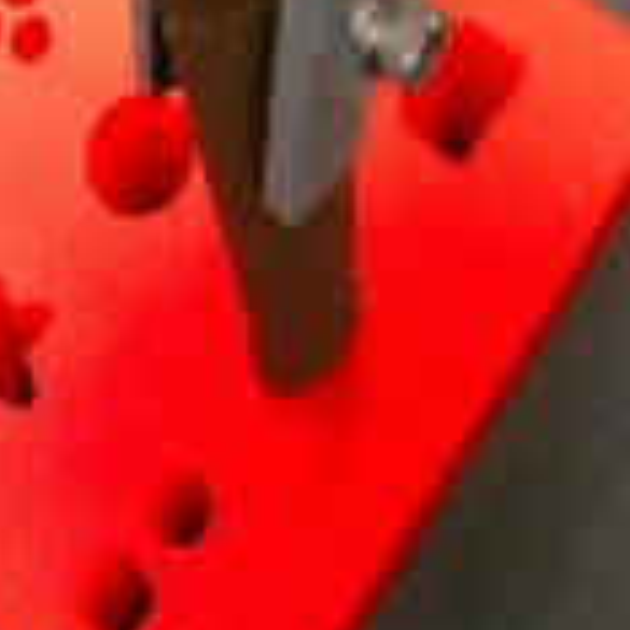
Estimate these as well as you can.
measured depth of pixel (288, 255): 6.9 inches
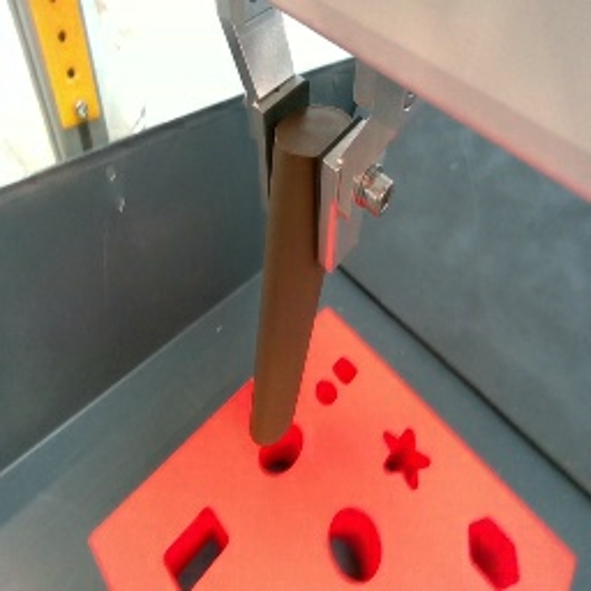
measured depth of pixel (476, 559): 10.4 inches
